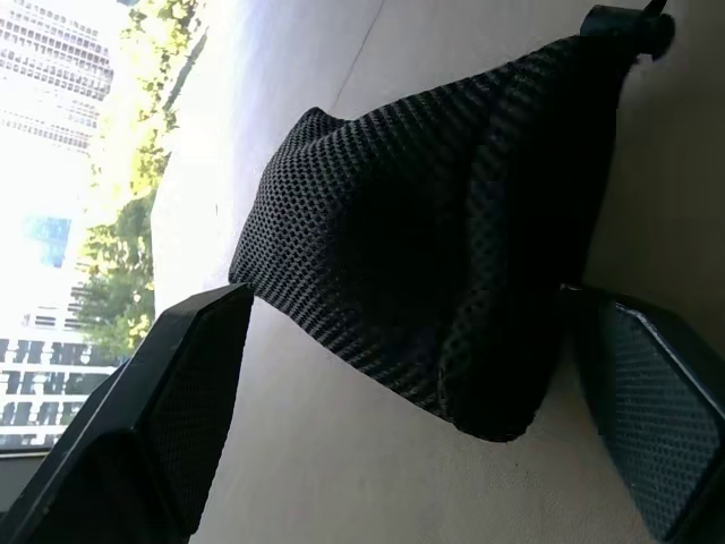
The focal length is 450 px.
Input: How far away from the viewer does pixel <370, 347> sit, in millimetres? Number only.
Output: 105
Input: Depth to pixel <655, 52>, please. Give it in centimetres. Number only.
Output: 9.2
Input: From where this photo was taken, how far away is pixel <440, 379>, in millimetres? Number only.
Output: 87
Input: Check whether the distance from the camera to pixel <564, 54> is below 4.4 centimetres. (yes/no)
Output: No
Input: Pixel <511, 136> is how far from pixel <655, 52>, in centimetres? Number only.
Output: 4.0
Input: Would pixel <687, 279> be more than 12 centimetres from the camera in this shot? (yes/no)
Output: No
